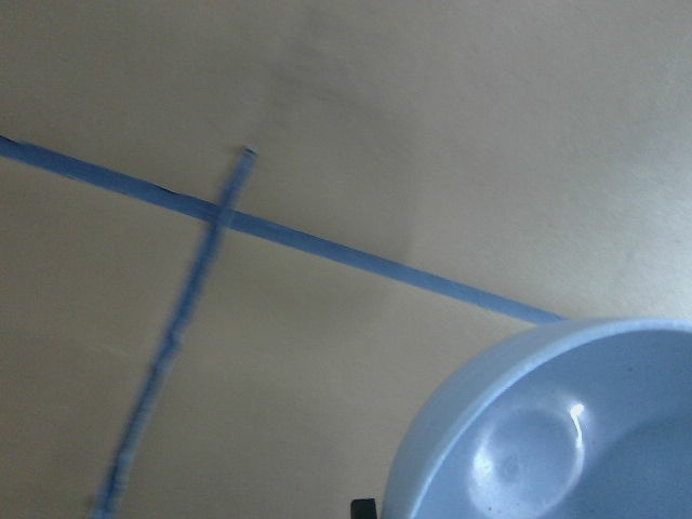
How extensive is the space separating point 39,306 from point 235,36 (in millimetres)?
165

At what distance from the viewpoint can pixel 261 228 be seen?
26.8 centimetres

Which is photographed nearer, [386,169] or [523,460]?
[523,460]

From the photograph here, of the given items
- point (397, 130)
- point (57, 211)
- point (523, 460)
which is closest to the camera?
point (523, 460)

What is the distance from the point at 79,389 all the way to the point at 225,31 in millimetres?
194

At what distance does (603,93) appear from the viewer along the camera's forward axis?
0.320 metres

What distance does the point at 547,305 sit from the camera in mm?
324

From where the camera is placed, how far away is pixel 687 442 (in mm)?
185

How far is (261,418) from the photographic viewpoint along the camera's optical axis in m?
0.278

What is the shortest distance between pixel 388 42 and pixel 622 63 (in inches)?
6.30

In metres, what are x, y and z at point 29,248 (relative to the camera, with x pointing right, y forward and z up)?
(-0.151, 0.238, 0.007)

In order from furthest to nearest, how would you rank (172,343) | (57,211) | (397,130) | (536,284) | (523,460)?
(536,284) → (397,130) → (172,343) → (57,211) → (523,460)

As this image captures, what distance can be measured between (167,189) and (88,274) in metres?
0.056

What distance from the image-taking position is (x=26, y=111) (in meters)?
0.233

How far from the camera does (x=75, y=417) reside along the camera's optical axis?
25.1 centimetres

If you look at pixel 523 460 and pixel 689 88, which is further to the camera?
pixel 689 88

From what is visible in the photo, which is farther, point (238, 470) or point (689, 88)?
point (689, 88)

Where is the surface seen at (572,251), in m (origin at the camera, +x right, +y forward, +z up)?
(0.146, 0.325, 0.007)

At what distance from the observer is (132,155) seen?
0.247 m

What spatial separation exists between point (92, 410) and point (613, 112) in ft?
1.155

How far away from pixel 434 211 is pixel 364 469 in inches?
6.23

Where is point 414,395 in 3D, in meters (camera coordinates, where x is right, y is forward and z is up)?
(0.041, 0.303, -0.080)

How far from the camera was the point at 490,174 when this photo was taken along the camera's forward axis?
11.92 inches
